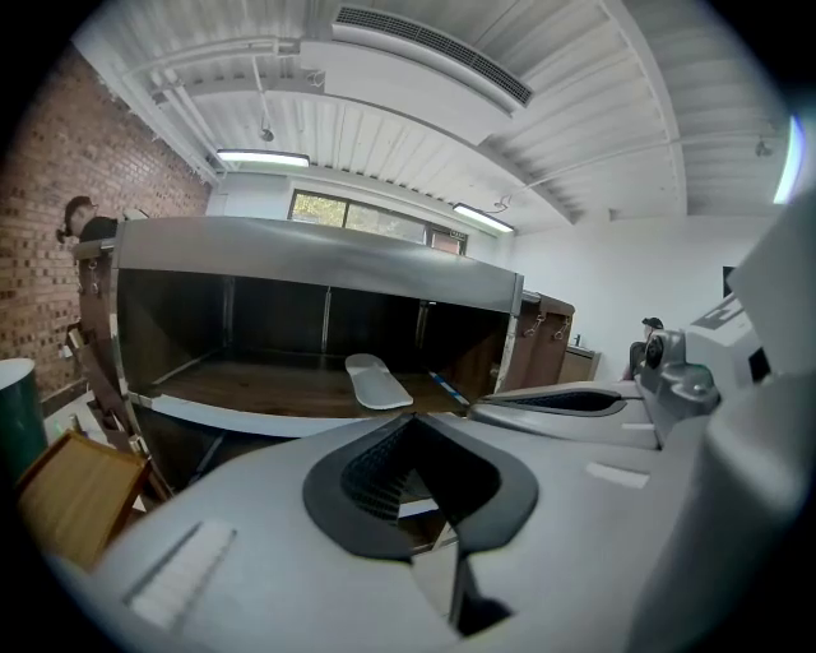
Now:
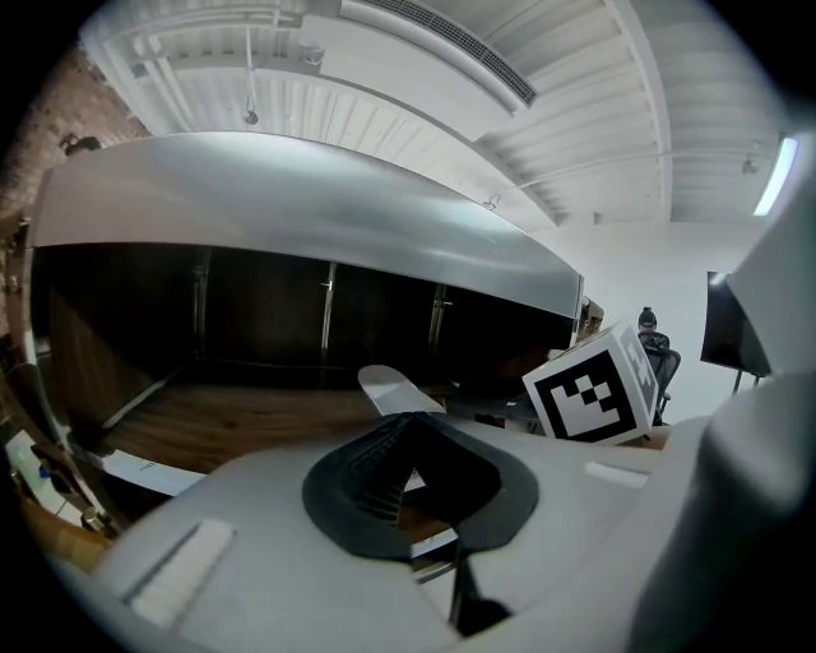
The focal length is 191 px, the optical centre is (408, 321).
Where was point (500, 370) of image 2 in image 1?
[462, 359]
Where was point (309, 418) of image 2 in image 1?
[300, 385]
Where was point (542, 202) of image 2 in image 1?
[555, 200]
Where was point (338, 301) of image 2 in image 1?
[335, 305]
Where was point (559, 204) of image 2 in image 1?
[572, 202]
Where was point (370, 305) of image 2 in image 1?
[362, 305]
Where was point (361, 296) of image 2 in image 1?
[355, 299]
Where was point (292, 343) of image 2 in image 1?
[299, 335]
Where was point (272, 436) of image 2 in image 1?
[271, 392]
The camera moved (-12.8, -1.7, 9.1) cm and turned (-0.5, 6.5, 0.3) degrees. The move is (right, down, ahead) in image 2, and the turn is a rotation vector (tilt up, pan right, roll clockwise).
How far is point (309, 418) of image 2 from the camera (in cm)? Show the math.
Same point in image 1: (300, 385)
Lens distortion: too large to triangulate
Depth ≈ 27.9 cm
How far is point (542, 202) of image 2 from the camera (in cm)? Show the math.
Same point in image 1: (555, 200)
Lens distortion: too large to triangulate
Depth ≈ 239.2 cm
